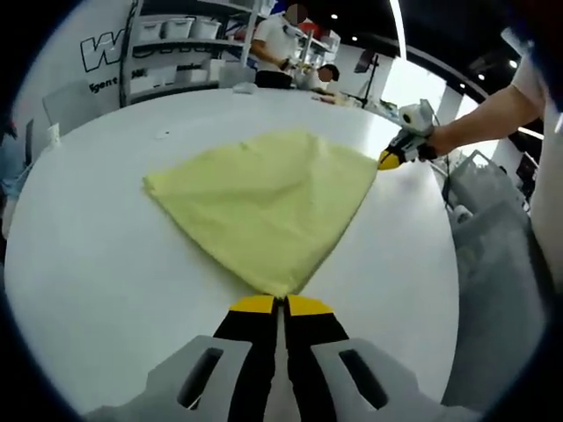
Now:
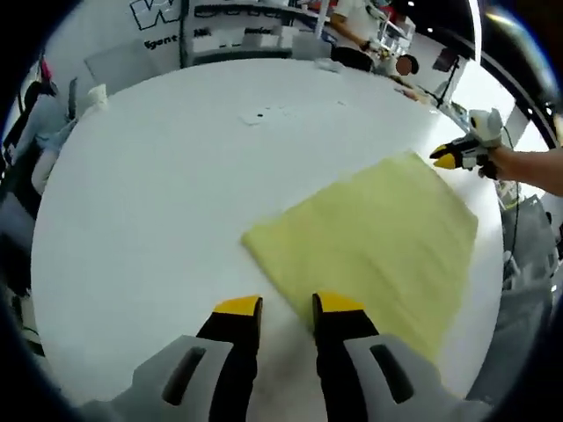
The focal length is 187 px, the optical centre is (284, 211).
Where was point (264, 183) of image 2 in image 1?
[163, 168]
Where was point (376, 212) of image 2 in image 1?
[251, 171]
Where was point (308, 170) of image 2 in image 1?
[197, 156]
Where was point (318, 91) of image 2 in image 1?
[226, 109]
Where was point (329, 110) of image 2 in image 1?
[230, 119]
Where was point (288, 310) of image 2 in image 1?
[166, 236]
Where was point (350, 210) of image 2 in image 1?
[226, 172]
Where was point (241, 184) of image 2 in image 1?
[148, 171]
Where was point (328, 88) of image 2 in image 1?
[237, 105]
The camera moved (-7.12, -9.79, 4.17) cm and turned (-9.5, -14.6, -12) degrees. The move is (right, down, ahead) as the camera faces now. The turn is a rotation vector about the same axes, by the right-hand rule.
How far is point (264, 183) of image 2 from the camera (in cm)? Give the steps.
Match in image 1: (163, 168)
Lens distortion: too large to triangulate
Estimated depth ≈ 19.6 cm
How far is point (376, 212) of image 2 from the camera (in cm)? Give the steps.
Match in image 1: (251, 171)
Lens distortion: too large to triangulate
Estimated depth ≈ 19.5 cm
